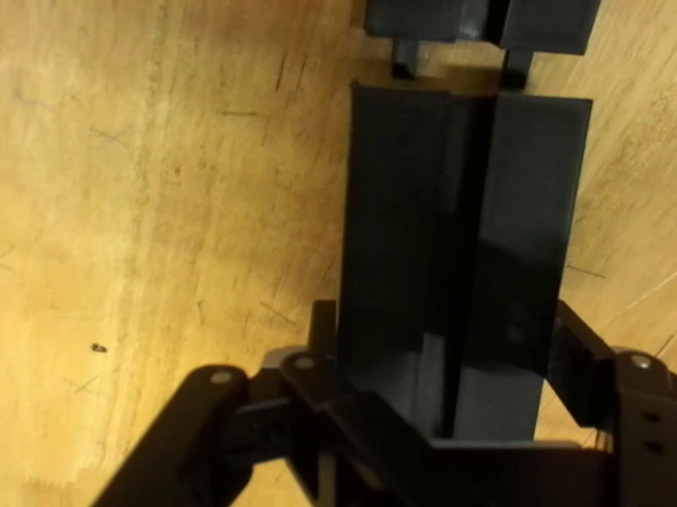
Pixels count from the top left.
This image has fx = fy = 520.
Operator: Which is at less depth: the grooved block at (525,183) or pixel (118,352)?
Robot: grooved block at (525,183)
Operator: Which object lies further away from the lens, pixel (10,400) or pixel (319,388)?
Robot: pixel (10,400)
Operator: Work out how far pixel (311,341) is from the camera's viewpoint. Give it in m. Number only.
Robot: 0.136
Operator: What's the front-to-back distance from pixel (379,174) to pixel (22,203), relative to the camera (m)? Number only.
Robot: 0.039
